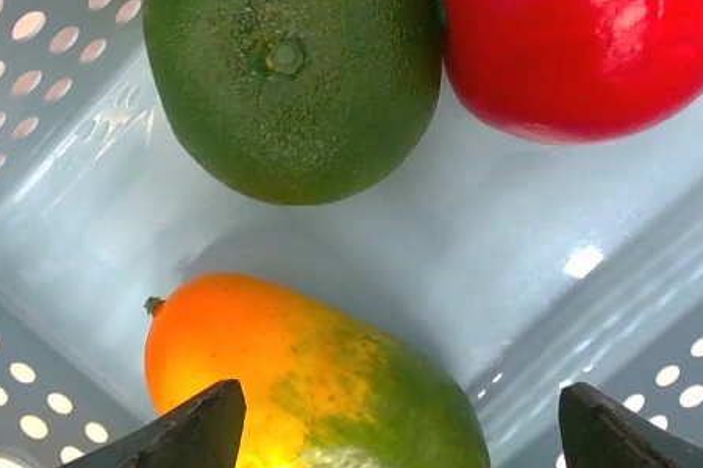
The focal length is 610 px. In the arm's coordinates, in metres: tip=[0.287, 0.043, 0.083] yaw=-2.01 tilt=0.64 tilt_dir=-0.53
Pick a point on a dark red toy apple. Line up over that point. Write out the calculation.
Dark red toy apple: at (580, 42)
Spot straight below the gripper: (395, 353)
Gap right in the picture ≈ 0.037 m
Gap up in the picture ≈ 0.079 m
Picture right, in the arm's axes = (cos(yaw), sin(yaw)) = (cos(-2.01), sin(-2.01)) = (-0.425, -0.905)
Picture up, in the arm's axes = (-sin(yaw), cos(yaw)) = (0.905, -0.425)
Move = gap right × picture right + gap up × picture up = 0.037 × (-0.425, -0.905) + 0.079 × (0.905, -0.425) = (0.056, -0.067) m
New position = tip + move = (0.287, 0.043) + (0.056, -0.067) = (0.343, -0.024) m
Length of the move = √(0.056² + (-0.067)²) = 0.087 m
Lined up to begin with (within 0.02 m)? 0.087 ≥ 0.02, so no
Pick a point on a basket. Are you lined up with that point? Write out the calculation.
Basket: at (691, 265)
Spot straight below the gripper: (395, 353)
Gap right in the picture ≈ 0.106 m
Gap up in the picture ≈ 0.021 m
Picture right, in the arm's axes = (cos(yaw), sin(yaw)) = (cos(-2.01), sin(-2.01)) = (-0.425, -0.905)
Picture up, in the arm's axes = (-sin(yaw), cos(yaw)) = (0.905, -0.425)
Move = gap right × picture right + gap up × picture up = 0.106 × (-0.425, -0.905) + 0.021 × (0.905, -0.425) = (-0.026, -0.105) m
New position = tip + move = (0.287, 0.043) + (-0.026, -0.105) = (0.261, -0.062) m
Length of the move = √((-0.026)² + (-0.105)²) = 0.108 m
Lined up (within 0.02 m)? 0.108 ≥ 0.02, so no
